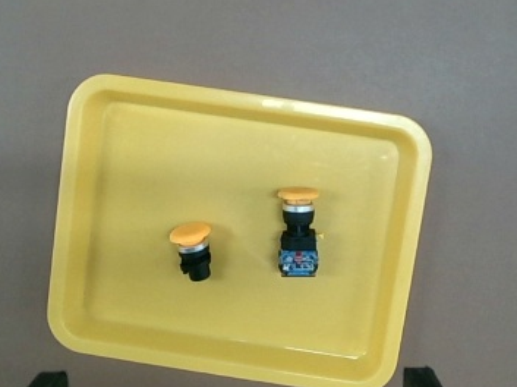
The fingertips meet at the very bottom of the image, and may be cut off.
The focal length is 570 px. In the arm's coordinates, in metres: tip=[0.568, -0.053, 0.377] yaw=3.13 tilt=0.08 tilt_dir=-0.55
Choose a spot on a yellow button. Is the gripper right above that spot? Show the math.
Yellow button: at (188, 235)
Spot straight below the gripper: (285, 209)
Error right in the image ≈ -0.089 m
Error up in the image ≈ -0.024 m
Image right, in the arm's axes = (cos(yaw), sin(yaw)) = (cos(3.13), sin(3.13)) = (-1.000, 0.012)
Image up, in the arm's axes = (-sin(yaw), cos(yaw)) = (-0.012, -1.000)
Move = error right · image right + error up · image up = -0.089 · (-1.000, 0.012) + (-0.024) · (-0.012, -1.000) = (0.089, 0.023) m
Target = tip + move = (0.568, -0.053) + (0.089, 0.023) = (0.657, -0.030) m
Distance to move = √(0.089² + 0.023²) = 0.092 m
Lined up (within 0.02 m)? 0.092 ≥ 0.02, so no
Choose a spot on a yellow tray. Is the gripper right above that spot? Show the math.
Yellow tray: at (161, 156)
Spot straight below the gripper: (285, 209)
Error right in the image ≈ -0.119 m
Error up in the image ≈ 0.048 m
Image right, in the arm's axes = (cos(yaw), sin(yaw)) = (cos(3.13), sin(3.13)) = (-1.000, 0.012)
Image up, in the arm's axes = (-sin(yaw), cos(yaw)) = (-0.012, -1.000)
Move = error right · image right + error up · image up = -0.119 · (-1.000, 0.012) + 0.048 · (-0.012, -1.000) = (0.118, -0.049) m
Target = tip + move = (0.568, -0.053) + (0.118, -0.049) = (0.686, -0.102) m
Distance to move = √(0.118² + (-0.049)²) = 0.128 m
Lined up (within 0.02 m)? 0.128 ≥ 0.02, so no
